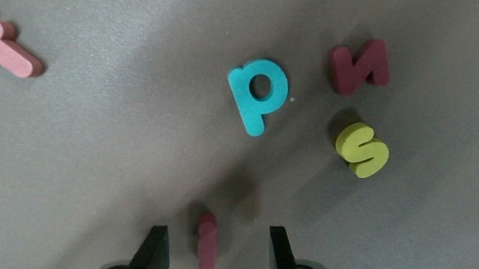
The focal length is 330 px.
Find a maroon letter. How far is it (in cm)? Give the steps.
Location: (360, 67)
Edge pixels: (330, 73), (388, 61)
Span in pixels = sqrt((388 - 330)**2 + (73 - 61)**2) = 59 px
Physical span ~ 2.6 cm
Depth = focal length * physical span / span in pixels = 330 * 2.6 / 59 = 14.5 cm
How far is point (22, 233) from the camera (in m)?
0.156
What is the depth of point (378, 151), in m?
0.156
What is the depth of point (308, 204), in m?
0.167
